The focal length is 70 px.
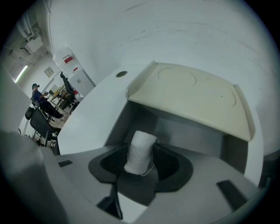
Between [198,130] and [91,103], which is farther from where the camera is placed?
[91,103]

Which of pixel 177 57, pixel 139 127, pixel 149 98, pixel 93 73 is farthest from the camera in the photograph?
pixel 93 73

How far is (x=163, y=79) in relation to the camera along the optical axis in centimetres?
11.2

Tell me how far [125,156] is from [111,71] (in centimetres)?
61.5

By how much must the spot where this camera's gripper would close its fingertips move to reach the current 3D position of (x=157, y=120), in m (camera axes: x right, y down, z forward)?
(0.045, -0.035, 0.032)

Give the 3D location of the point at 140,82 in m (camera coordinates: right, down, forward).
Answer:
(0.001, -0.055, 0.116)

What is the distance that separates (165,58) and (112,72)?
0.314m

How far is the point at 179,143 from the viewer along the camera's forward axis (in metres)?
0.109

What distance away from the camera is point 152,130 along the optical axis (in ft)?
0.431

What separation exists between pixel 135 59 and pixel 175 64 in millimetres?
270

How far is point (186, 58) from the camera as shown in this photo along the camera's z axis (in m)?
0.184

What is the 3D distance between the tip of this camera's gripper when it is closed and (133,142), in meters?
0.004

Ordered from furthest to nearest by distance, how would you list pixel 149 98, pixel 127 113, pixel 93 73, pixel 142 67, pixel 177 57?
pixel 93 73 > pixel 142 67 > pixel 177 57 > pixel 127 113 > pixel 149 98

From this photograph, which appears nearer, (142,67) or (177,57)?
(177,57)

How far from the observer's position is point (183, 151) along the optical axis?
0.063 m

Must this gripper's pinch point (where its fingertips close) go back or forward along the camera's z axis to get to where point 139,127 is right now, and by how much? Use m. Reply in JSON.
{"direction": "forward", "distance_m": 0.033}

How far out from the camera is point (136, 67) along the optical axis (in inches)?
12.34

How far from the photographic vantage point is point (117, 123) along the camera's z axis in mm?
102

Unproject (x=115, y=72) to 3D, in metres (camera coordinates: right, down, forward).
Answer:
(-0.143, -0.232, 0.345)

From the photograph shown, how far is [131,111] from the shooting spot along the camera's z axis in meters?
0.127

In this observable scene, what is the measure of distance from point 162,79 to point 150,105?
6.3cm

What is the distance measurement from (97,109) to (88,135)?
9.3cm

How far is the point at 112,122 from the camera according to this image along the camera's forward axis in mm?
168

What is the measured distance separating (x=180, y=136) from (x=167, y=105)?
77 mm

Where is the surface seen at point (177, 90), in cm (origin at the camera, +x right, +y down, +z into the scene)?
(5.9, -3.3, 9.2)

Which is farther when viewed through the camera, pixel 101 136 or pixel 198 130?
pixel 101 136

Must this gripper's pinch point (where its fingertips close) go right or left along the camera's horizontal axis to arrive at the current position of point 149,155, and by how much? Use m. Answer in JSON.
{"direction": "right", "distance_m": 0.023}
